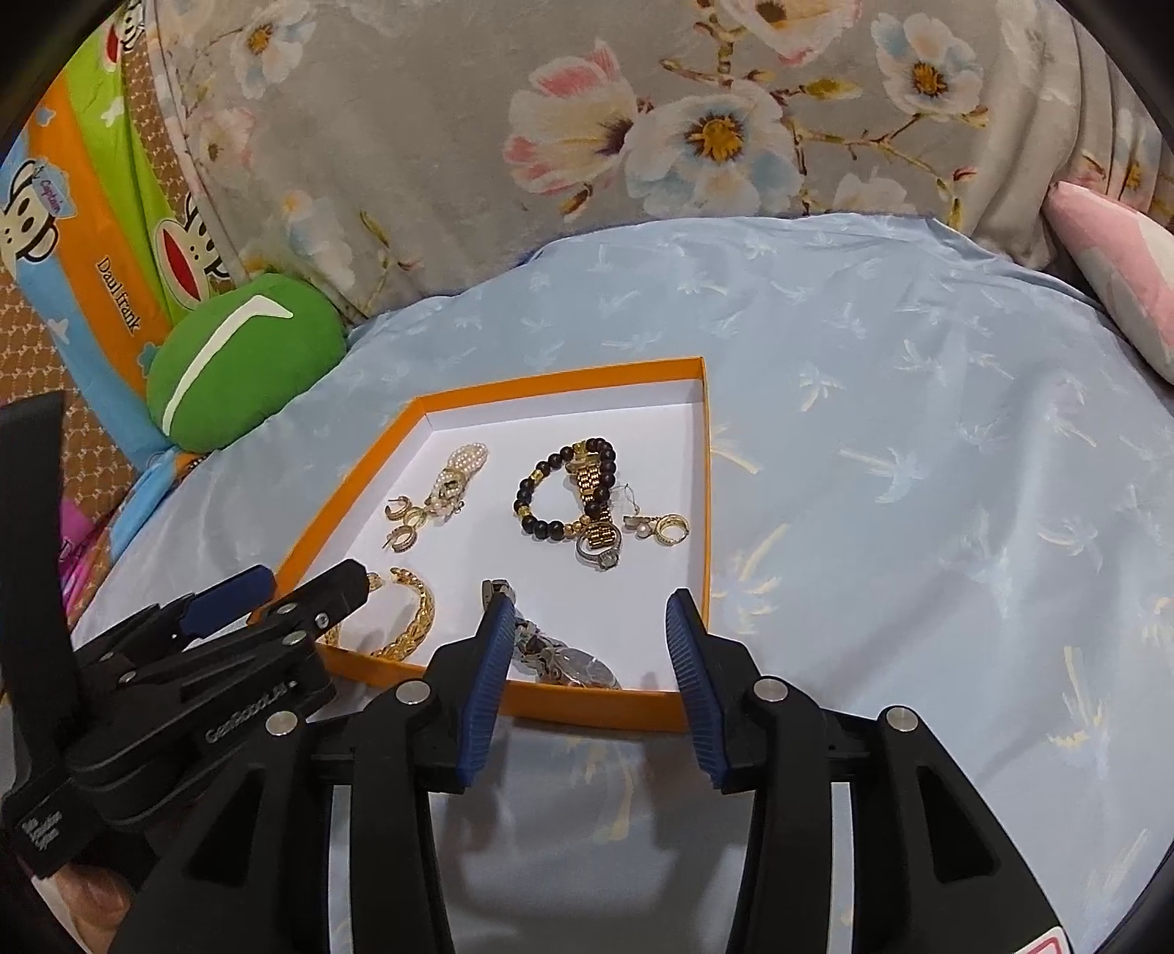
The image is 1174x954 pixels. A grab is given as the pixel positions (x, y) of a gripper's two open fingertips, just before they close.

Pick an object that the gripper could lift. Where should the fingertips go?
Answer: [[475, 702], [720, 719]]

